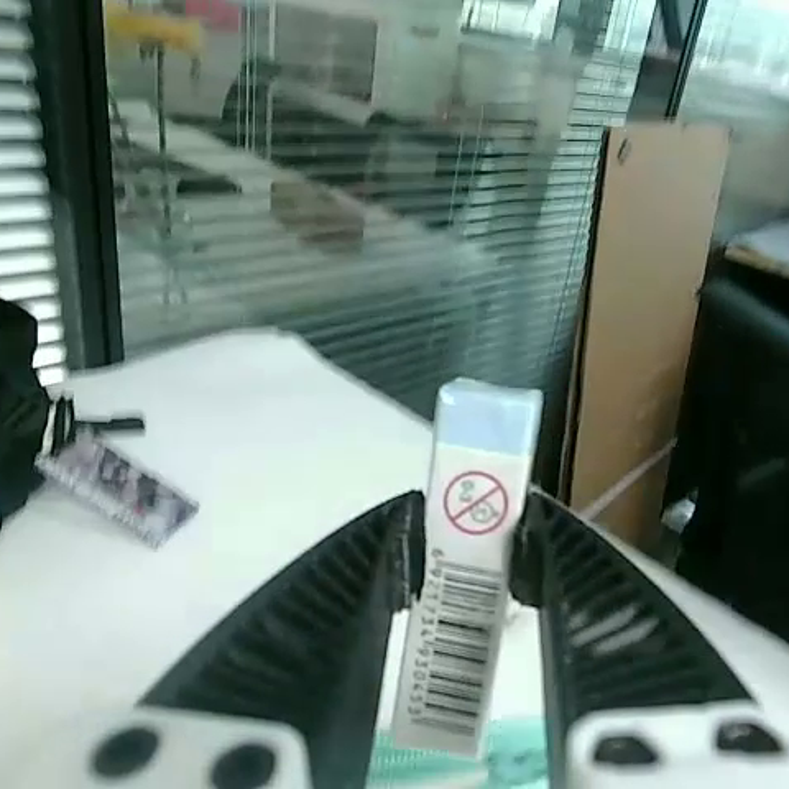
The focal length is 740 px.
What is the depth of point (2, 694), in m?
0.396
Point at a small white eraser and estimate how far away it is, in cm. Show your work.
Pixel: (487, 426)
Opposite edges: (441, 750), (491, 387)
Size in the image = √((491 - 441)² + (750 - 387)²) = 366 px
True size ≈ 7.0 cm
Depth = focal length × true size / size in the image = 740 × 7.0 / 366 = 14.2 cm
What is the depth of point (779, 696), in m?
0.490
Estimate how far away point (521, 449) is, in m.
0.133
